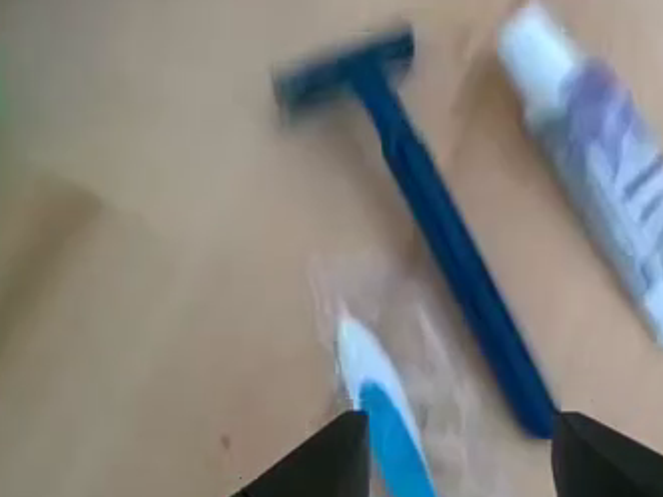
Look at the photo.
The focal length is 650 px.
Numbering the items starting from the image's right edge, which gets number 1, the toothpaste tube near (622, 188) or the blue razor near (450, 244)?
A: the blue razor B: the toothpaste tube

B

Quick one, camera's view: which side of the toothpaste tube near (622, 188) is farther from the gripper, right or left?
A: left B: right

B

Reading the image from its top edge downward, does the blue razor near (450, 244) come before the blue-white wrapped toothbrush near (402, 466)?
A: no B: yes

B

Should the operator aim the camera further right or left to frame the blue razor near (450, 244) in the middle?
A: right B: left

A

